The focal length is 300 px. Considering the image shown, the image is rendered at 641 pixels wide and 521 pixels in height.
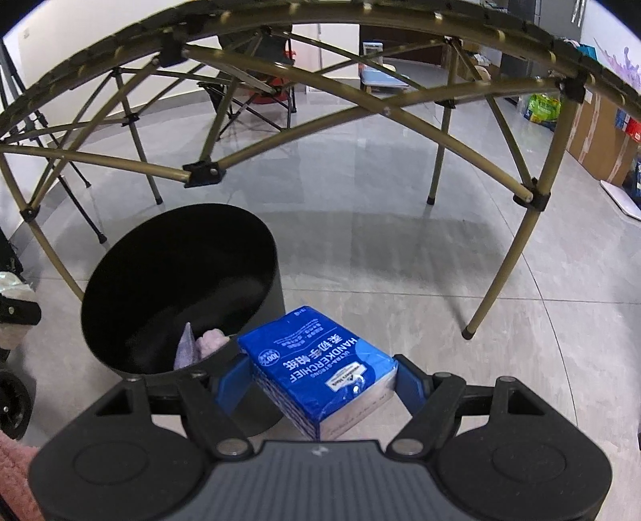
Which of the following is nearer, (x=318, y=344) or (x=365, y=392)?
(x=365, y=392)

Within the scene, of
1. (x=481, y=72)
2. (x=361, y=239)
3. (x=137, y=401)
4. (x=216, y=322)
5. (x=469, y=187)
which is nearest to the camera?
(x=137, y=401)

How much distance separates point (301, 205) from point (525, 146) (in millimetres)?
1320

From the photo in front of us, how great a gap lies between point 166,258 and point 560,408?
2.355 feet

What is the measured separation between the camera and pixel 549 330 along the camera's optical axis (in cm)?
51.1

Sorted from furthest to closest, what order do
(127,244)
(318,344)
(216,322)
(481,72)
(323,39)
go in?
(481,72) > (323,39) > (216,322) > (127,244) > (318,344)

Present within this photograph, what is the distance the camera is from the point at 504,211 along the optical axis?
2.533 ft

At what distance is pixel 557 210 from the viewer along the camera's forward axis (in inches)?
31.66

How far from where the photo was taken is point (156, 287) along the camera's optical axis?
36.0 centimetres

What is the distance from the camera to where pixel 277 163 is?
3.062ft

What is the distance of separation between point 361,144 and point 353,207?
1.390ft

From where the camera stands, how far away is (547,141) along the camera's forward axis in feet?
4.33

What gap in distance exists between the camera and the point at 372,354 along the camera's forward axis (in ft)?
0.43

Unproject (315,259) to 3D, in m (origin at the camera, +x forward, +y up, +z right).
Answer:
(0.646, 0.067, -0.014)

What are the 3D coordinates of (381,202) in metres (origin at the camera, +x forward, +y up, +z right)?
(0.776, 0.236, 0.161)

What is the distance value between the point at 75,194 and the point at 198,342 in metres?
1.20

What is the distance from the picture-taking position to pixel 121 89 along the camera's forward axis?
8.31 inches

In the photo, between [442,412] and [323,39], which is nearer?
[442,412]

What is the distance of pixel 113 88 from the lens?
4.627 ft

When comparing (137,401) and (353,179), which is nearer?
(137,401)

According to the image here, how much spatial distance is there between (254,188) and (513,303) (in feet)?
2.50

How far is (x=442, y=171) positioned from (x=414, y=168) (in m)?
0.11

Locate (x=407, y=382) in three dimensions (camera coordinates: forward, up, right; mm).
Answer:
(115, -38, 35)
